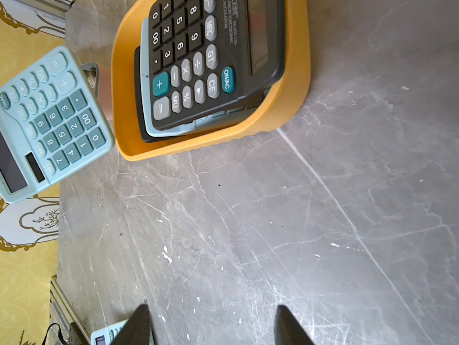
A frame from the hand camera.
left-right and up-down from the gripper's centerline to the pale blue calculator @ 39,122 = 199 millimetres left and 11 millimetres up
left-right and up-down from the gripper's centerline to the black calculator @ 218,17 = 7 millimetres right and 105 millimetres up
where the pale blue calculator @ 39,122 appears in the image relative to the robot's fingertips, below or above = above
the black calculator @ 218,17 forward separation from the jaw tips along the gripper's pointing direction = 163 millimetres
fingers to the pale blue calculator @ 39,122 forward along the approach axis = 222 millimetres
